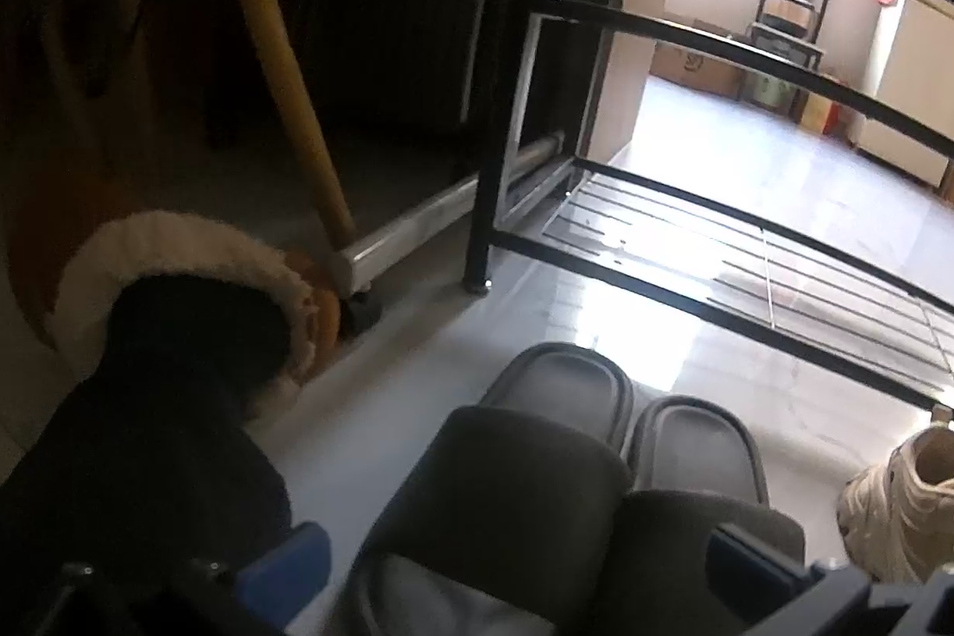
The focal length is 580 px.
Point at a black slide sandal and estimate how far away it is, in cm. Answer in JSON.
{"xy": [473, 577], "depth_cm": 23.1}
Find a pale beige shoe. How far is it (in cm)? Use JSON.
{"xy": [923, 509], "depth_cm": 25.3}
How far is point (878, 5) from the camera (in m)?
1.953
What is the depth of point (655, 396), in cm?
42.7
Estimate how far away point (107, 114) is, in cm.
52.0
